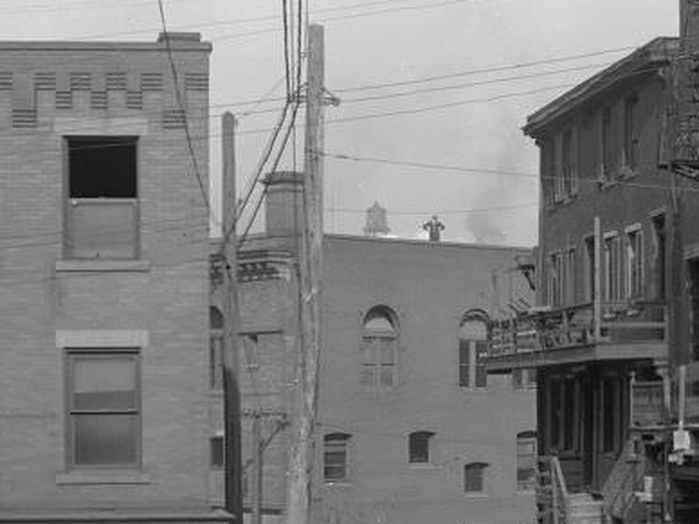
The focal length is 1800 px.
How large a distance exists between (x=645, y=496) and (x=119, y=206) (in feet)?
38.6

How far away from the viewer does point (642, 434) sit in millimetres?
35430

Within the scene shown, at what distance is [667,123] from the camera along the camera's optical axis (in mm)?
35112

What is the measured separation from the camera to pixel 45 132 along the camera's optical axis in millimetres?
30840

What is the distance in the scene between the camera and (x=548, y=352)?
42.7 metres

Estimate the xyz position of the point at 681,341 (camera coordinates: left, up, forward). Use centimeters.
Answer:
(-702, -168, 3764)

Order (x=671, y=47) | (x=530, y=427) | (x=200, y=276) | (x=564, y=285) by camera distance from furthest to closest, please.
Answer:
1. (x=530, y=427)
2. (x=564, y=285)
3. (x=671, y=47)
4. (x=200, y=276)

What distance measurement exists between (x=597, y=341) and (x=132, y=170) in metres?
12.9

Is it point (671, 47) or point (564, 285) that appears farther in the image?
point (564, 285)

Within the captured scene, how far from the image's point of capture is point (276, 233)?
185 feet

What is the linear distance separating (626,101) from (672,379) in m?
8.48

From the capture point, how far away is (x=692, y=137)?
110 ft

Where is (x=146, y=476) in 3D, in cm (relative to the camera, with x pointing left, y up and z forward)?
(336, -358, 3063)

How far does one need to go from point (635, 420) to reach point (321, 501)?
23.7m

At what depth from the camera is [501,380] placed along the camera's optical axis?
204 ft

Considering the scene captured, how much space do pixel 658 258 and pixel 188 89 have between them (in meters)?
13.2

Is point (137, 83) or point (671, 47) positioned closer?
point (137, 83)

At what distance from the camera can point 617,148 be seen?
1668 inches

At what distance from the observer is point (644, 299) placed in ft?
131

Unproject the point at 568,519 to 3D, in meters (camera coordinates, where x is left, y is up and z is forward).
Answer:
(-4.72, -5.58, 38.71)

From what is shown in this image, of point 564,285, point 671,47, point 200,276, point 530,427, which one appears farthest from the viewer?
point 530,427

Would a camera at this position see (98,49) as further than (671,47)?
No

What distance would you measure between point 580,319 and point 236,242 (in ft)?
41.0
